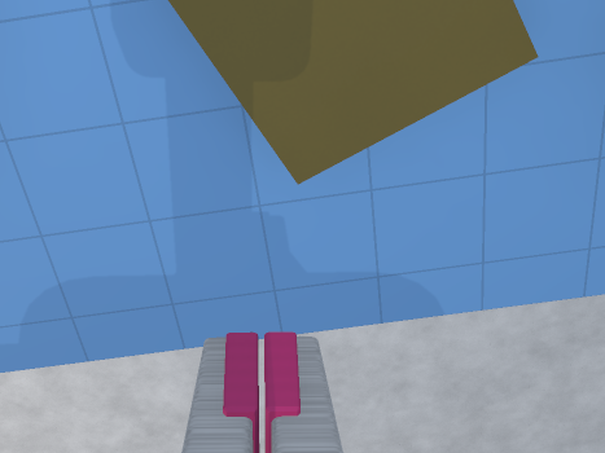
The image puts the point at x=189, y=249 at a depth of 20.7 centimeters.
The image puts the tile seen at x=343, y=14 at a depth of 16.3 centimeters.
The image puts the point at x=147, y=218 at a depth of 20.0 centimeters.
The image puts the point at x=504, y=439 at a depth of 154.7 centimeters.
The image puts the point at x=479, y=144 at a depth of 19.5 centimeters.
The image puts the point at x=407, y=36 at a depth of 16.7 centimeters.
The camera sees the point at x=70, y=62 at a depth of 17.4 centimeters.
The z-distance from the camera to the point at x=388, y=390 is 144.4 centimeters.
